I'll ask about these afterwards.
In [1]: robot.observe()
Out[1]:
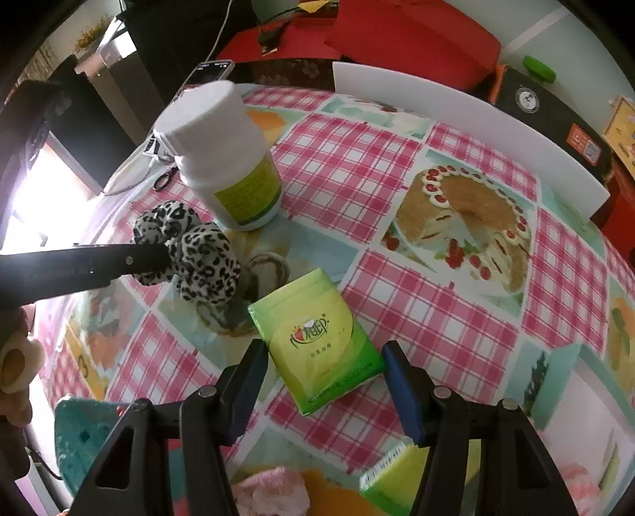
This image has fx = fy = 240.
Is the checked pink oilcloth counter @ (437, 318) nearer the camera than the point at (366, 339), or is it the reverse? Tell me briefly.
the point at (366, 339)
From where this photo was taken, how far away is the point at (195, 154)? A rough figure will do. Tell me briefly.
0.10 meters or so.
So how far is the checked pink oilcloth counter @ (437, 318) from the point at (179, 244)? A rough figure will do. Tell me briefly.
About 0.16 meters apart.
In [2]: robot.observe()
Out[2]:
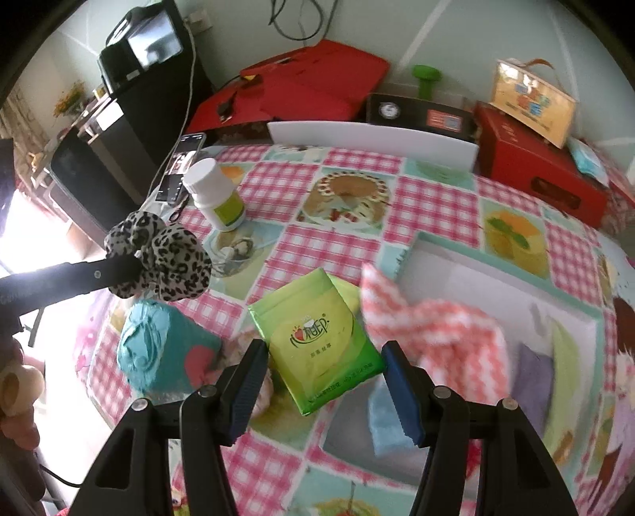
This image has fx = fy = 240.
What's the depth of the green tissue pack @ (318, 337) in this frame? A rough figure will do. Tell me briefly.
I'd say 0.11 meters.
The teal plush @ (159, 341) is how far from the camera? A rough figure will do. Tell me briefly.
Somewhere near 0.17 meters.
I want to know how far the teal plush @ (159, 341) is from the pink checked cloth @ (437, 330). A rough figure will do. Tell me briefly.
Best guess: 0.23 meters.
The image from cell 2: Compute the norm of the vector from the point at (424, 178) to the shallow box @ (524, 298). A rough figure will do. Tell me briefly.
Just about 0.22 meters.
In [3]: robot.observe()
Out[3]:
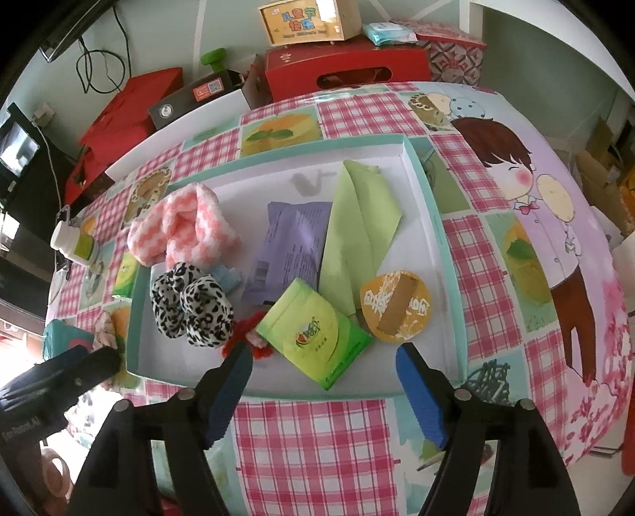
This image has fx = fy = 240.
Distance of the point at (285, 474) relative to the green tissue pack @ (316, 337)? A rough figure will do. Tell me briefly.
approx 0.12 meters
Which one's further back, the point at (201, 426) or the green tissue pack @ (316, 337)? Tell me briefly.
Farther: the green tissue pack @ (316, 337)
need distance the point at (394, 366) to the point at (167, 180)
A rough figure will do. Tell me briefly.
It comes to 0.40 meters.
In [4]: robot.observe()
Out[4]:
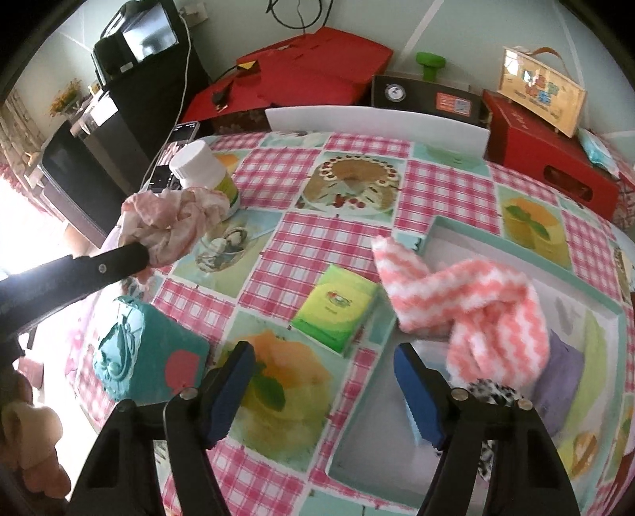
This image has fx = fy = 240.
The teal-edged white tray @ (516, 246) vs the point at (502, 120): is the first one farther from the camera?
Nope
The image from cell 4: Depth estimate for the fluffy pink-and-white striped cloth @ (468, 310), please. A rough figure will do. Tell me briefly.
I'd estimate 0.15 meters.
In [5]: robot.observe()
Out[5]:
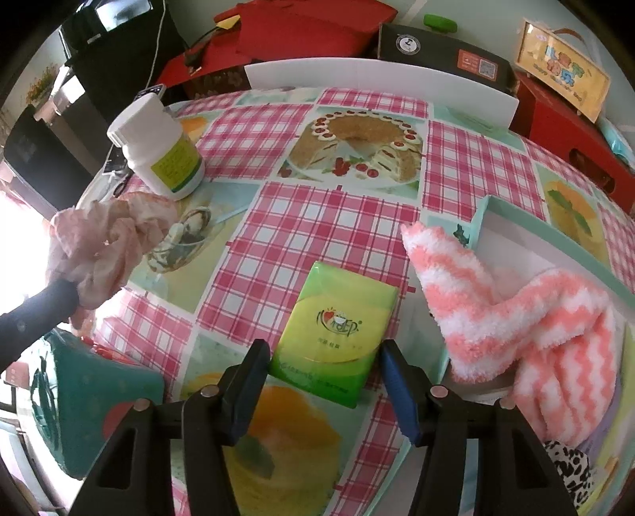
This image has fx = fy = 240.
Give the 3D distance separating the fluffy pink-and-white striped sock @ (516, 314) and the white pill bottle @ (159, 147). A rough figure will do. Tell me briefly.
roughly 0.24 meters
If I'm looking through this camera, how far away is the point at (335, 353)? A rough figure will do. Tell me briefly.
The point at (335, 353) sits about 0.11 meters away.
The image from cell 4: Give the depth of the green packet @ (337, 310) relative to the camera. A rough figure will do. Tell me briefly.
Depth: 0.18 meters.
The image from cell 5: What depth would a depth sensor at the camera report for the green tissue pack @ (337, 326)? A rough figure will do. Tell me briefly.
About 0.11 meters.
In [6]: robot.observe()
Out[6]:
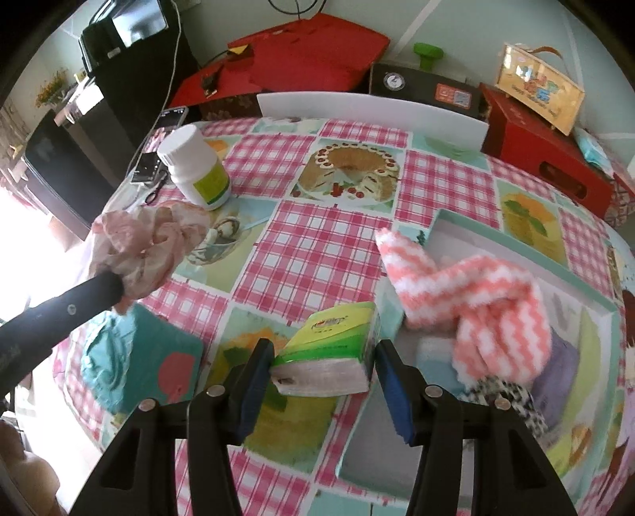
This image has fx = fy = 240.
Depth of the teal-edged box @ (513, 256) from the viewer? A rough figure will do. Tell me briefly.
Approximately 0.19 meters.
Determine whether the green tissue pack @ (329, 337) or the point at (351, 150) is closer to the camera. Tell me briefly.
The green tissue pack @ (329, 337) is nearer.
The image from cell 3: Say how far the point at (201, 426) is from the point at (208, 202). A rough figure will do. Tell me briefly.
My estimate is 0.18 meters.
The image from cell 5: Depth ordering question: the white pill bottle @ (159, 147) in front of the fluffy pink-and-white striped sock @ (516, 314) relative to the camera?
Nope
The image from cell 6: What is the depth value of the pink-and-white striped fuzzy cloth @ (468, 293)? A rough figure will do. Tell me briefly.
It's roughly 0.15 meters from the lens.
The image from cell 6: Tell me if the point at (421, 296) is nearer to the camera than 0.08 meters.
Nope
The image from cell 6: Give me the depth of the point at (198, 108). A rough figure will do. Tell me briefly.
It's roughly 0.51 meters from the lens.
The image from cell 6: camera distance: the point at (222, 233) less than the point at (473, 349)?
Nope
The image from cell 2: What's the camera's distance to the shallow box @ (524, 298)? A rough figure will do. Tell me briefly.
0.21 meters or so.
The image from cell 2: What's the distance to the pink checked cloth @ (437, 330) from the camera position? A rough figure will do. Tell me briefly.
I'd say 0.17 meters.
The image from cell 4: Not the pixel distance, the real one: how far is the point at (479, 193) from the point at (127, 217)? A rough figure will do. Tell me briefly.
I get 0.35 meters.
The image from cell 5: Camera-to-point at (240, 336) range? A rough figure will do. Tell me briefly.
Around 0.14 meters.
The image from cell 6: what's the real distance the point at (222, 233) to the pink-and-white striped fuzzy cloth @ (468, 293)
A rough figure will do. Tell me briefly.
0.25 meters or so.
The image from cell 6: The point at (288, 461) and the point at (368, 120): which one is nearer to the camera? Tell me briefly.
The point at (288, 461).
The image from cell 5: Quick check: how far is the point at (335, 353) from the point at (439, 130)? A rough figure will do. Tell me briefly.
Looks like 0.23 meters.
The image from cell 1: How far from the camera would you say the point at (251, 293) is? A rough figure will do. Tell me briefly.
0.16 meters or so.
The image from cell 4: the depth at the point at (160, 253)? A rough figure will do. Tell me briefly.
Close to 0.13 meters.
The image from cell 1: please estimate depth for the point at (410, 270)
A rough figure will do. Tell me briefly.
Approximately 0.15 meters.
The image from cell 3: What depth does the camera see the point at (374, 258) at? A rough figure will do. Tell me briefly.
Roughly 0.19 meters.
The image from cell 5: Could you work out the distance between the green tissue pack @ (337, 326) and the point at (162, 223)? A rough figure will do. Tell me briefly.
The distance is about 0.10 meters.
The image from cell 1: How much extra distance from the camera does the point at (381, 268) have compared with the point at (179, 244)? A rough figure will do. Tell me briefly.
0.03 meters.
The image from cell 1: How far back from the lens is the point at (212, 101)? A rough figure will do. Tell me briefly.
Maybe 0.09 meters.
